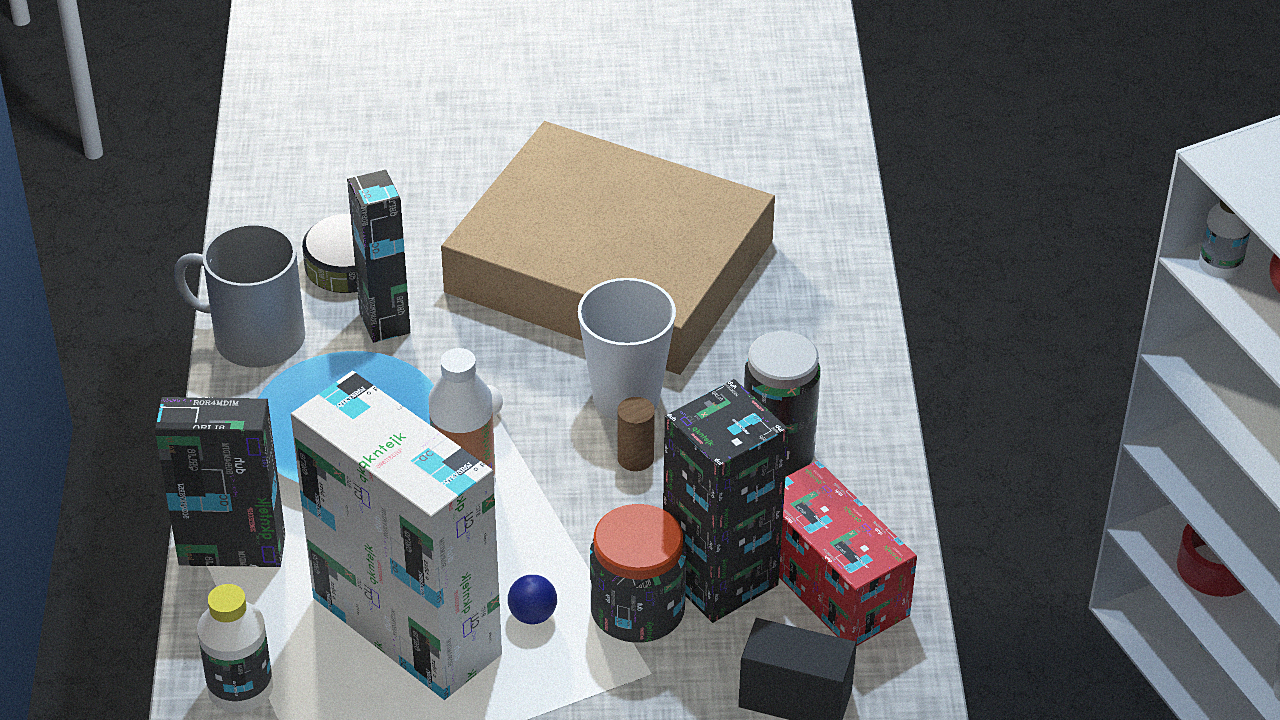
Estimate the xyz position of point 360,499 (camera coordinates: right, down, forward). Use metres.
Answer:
(-0.224, 0.112, 2.127)

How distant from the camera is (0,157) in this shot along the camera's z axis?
10.719 feet

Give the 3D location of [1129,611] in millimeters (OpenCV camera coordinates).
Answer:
(643, 330, 3481)

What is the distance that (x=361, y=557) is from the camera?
2.182 m

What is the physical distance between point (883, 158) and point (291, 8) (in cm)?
146.3

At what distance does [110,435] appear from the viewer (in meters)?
3.705

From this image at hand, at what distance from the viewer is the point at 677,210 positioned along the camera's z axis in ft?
8.427

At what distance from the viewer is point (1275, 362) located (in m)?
2.926

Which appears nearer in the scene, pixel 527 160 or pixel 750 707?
pixel 750 707

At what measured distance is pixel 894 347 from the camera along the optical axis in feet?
8.277

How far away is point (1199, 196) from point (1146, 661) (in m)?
0.708

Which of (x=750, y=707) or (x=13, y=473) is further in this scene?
(x=13, y=473)

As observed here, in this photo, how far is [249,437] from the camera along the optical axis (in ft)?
7.233

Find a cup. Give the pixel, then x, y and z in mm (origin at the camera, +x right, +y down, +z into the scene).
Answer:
[626, 340], at (-13, -18, 2467)

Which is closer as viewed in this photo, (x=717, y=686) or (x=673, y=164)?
(x=717, y=686)

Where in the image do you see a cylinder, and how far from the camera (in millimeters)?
(635,433), 2371 millimeters

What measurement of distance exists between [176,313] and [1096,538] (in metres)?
1.367

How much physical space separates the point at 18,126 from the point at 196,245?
42.0 centimetres

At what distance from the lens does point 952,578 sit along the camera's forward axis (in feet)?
11.570
